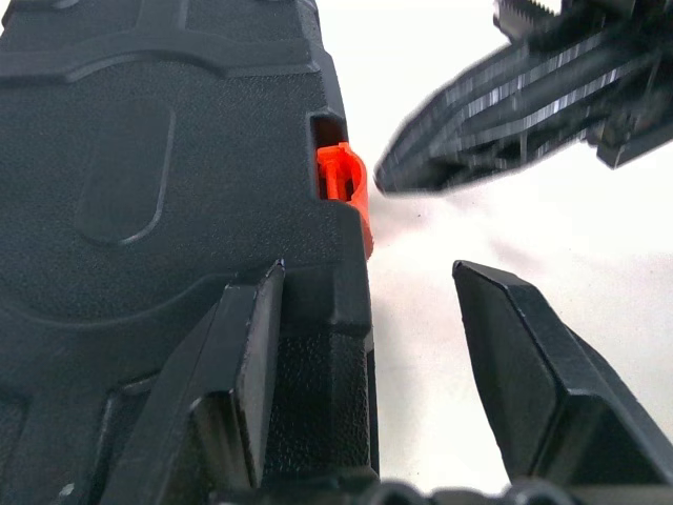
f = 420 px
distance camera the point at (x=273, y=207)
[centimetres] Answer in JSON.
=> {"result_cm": 11.5}
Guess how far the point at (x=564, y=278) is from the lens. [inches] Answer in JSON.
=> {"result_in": 6.9}
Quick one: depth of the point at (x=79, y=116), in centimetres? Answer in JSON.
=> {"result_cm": 13.3}
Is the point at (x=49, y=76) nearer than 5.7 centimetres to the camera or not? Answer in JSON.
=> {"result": false}
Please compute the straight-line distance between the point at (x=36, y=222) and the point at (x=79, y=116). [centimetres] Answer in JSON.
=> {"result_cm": 4.3}
